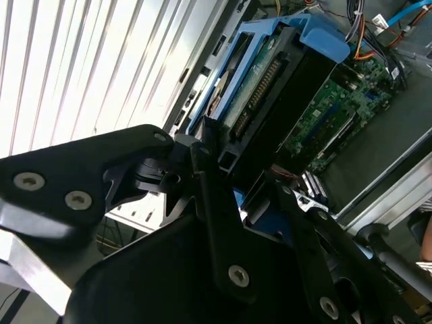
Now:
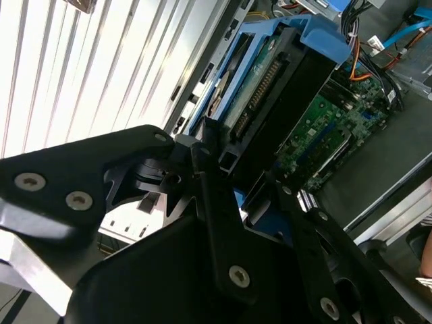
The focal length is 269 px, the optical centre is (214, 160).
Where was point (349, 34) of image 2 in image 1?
[355, 12]
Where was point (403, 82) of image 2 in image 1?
[406, 60]
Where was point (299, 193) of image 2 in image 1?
[304, 175]
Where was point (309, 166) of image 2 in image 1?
[314, 146]
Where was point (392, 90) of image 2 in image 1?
[396, 68]
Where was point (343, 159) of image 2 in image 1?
[346, 140]
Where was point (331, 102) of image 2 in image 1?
[335, 83]
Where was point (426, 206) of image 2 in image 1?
[426, 191]
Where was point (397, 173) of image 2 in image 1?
[401, 148]
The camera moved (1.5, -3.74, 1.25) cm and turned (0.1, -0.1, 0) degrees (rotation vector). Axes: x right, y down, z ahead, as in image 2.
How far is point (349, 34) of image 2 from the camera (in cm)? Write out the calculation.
Match in image 1: (355, 12)
Lens distortion: small
Without the rotation = (355, 12) rotated by (-0.1, 0.1, 0) degrees = (355, 12)
Parallax in y = 12 - 34 = -22 px
Pixels from centre = 12 - 160 = -148 px
Depth = (focal length * move down - pixels from centre * move ahead) / parallax = (269 * (-3.74) - (-148) * 1.25) / (-22) = (-1006.06 - (-185)) / (-22) = -821.06 / (-22) = 37.3 cm
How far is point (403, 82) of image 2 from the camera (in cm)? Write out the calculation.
Match in image 1: (406, 60)
Lens distortion: small
Without the rotation = (406, 60) rotated by (-0.1, 0.1, 0) degrees = (407, 60)
Parallax in y = 60 - 82 = -22 px
Pixels from centre = 60 - 160 = -100 px
Depth = (focal length * move down - pixels from centre * move ahead) / parallax = (269 * (-3.74) - (-100) * 1.25) / (-22) = (-1006.06 - (-125)) / (-22) = -881.06 / (-22) = 40.0 cm
